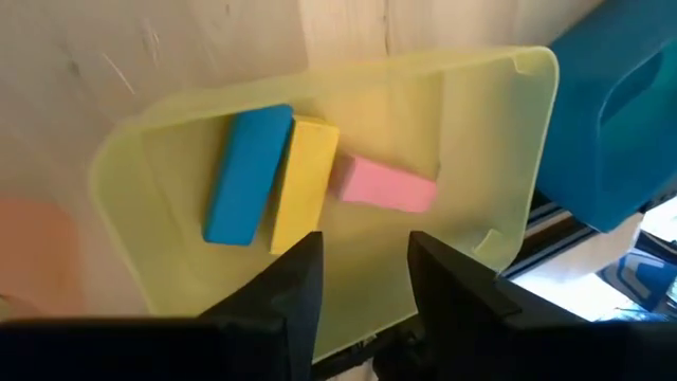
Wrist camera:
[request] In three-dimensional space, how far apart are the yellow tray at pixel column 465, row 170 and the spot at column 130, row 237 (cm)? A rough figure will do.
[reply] It's about 20 centimeters.
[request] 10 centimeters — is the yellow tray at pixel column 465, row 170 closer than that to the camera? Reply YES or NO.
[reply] NO
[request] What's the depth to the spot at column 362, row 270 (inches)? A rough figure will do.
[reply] Somewhere near 9 inches.
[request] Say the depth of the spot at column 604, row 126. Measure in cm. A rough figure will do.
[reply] The depth is 30 centimeters.
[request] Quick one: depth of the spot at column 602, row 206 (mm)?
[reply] 246 millimeters, roughly.
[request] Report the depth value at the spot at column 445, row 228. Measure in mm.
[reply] The depth is 241 millimeters.
